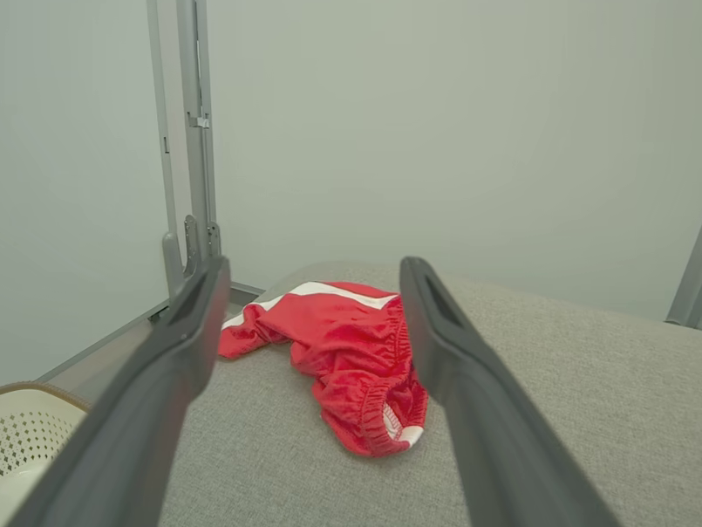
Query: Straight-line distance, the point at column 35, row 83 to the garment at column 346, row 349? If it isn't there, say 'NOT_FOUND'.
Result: roughly 62.4 cm
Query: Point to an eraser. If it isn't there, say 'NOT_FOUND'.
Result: NOT_FOUND
